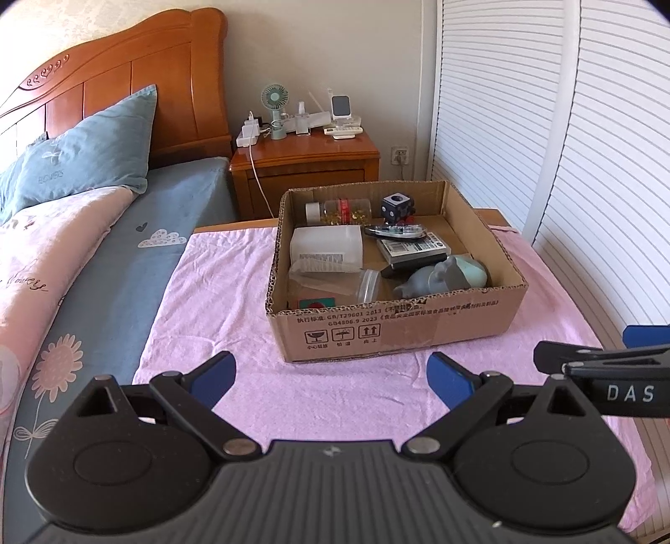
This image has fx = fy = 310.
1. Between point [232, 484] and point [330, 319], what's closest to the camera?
Point [232, 484]
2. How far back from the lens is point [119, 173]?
75.0cm
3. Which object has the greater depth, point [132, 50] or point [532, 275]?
Point [132, 50]
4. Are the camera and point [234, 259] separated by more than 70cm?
No
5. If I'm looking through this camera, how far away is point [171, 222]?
69.0cm
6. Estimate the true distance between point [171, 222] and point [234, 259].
38.2cm
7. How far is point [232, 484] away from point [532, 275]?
44.9cm
